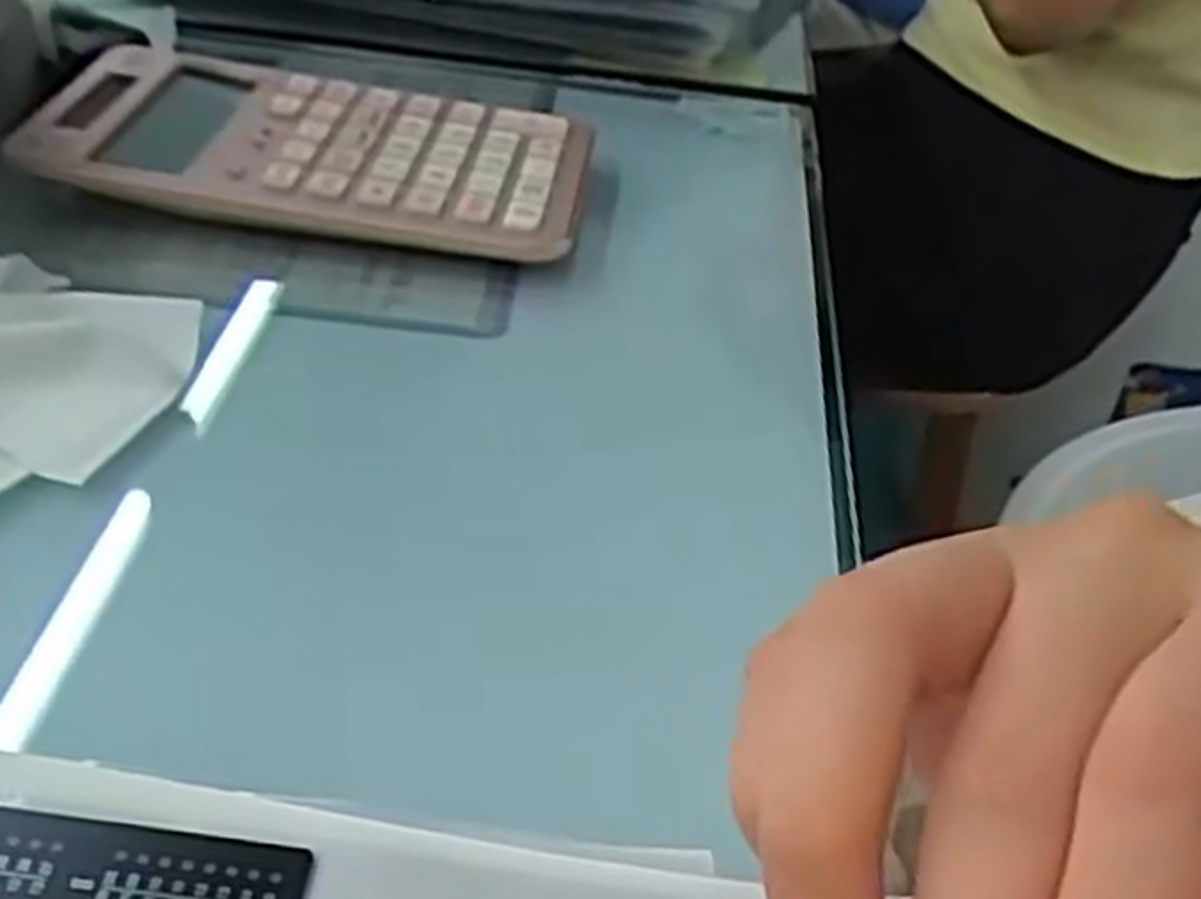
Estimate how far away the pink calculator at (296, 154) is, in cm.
46.1
